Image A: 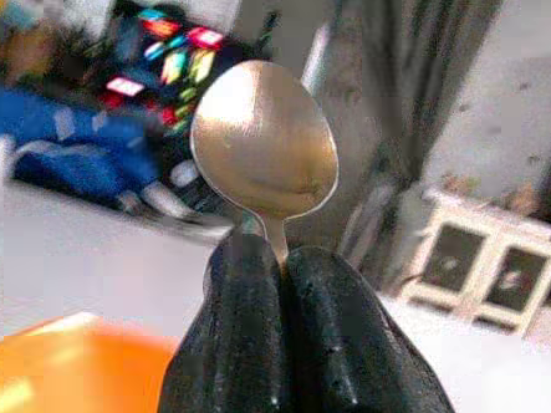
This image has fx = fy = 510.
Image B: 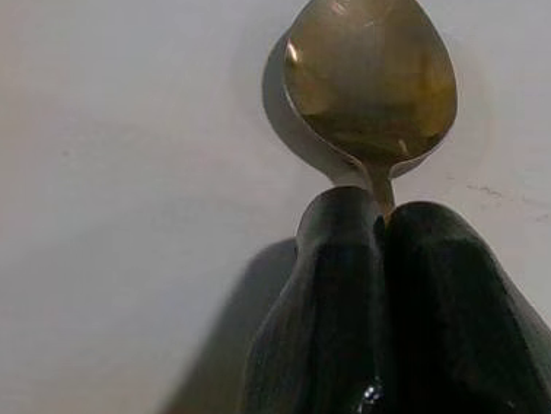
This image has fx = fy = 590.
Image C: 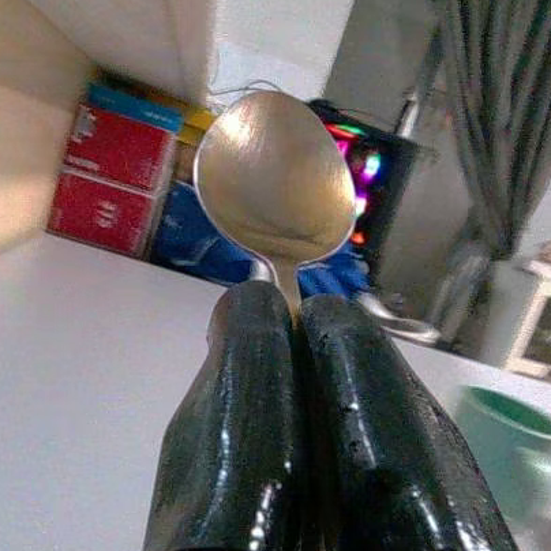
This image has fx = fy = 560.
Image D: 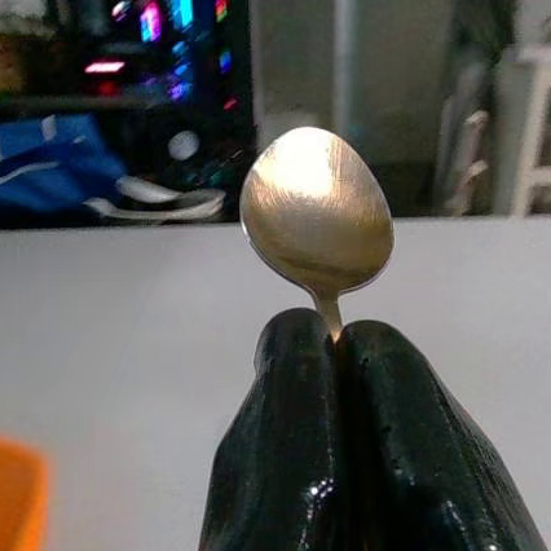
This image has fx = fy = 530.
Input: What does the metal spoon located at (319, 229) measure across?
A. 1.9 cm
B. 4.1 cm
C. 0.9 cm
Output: B.
